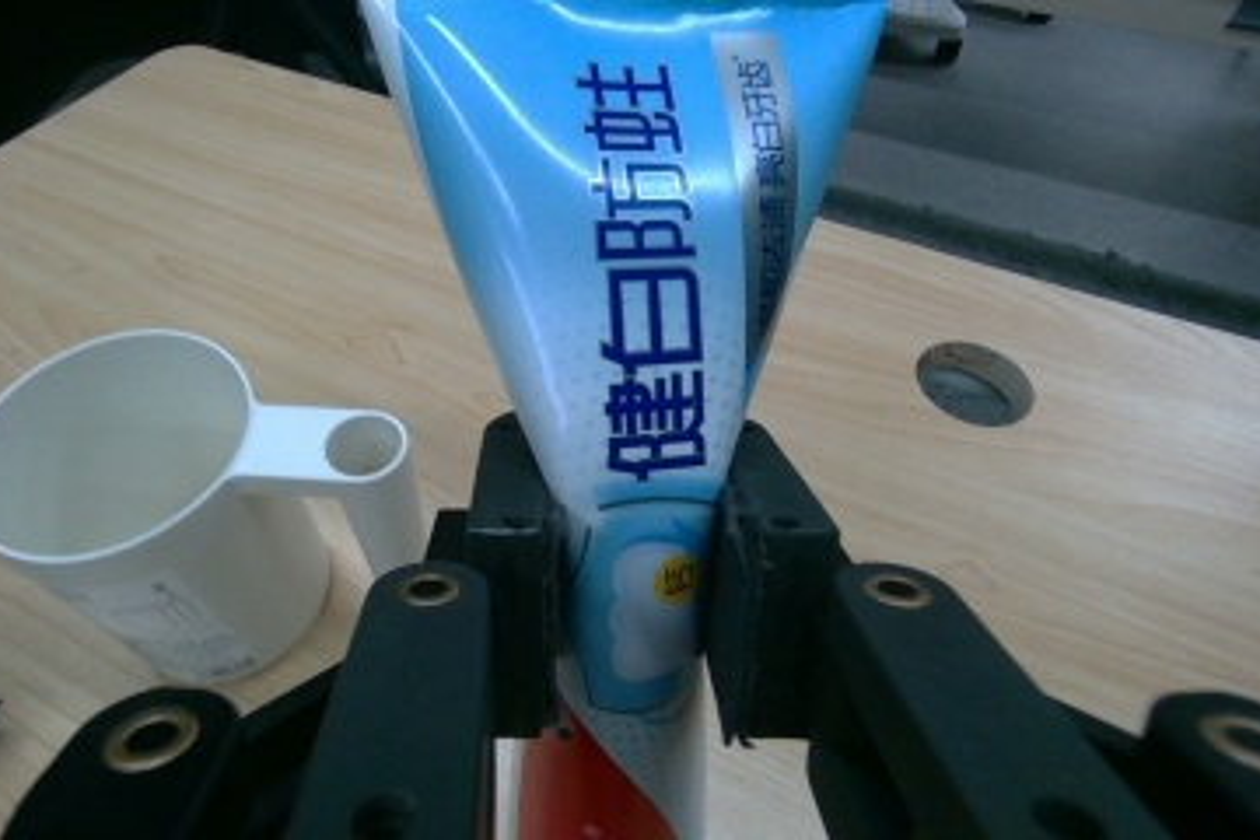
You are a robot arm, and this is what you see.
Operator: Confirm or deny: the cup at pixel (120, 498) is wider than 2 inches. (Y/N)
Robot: Y
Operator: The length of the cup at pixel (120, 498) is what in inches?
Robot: 4.2 inches
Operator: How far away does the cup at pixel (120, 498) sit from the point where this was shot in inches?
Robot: 9.7 inches
